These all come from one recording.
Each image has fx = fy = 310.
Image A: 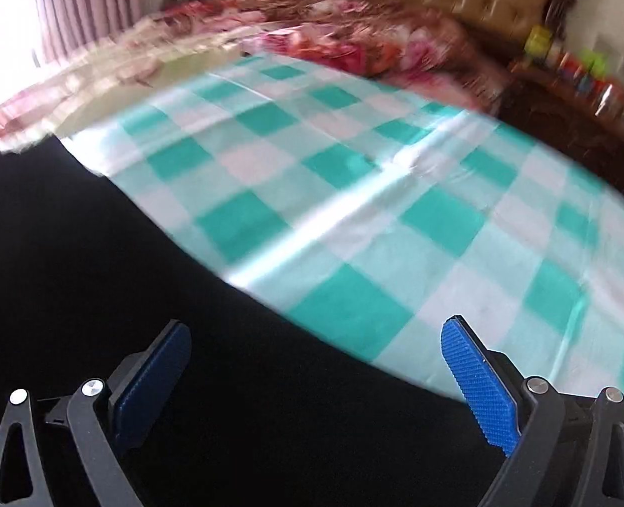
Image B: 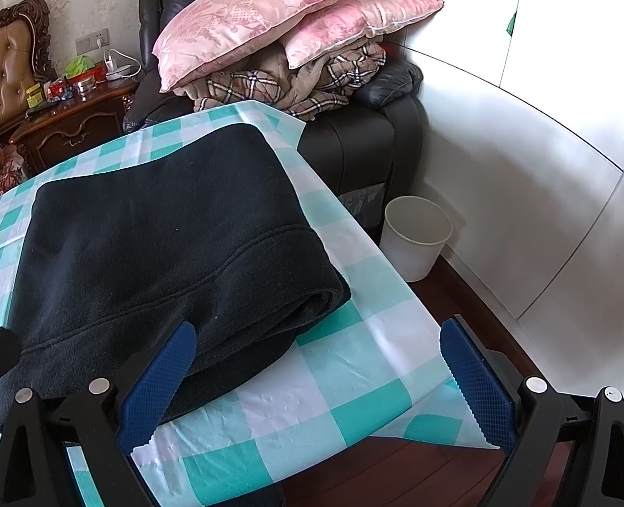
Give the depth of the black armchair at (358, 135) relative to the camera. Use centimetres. ~80.4 centimetres.
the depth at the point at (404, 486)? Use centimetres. ~61.5 centimetres.
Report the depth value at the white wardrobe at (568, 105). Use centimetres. ~45.6 centimetres.
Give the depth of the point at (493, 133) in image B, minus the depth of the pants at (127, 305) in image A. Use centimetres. 52.9 centimetres.
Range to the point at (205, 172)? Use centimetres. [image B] ~25.7 centimetres.
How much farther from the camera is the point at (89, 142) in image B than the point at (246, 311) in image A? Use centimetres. 69.7 centimetres.
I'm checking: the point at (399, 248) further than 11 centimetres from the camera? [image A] Yes.
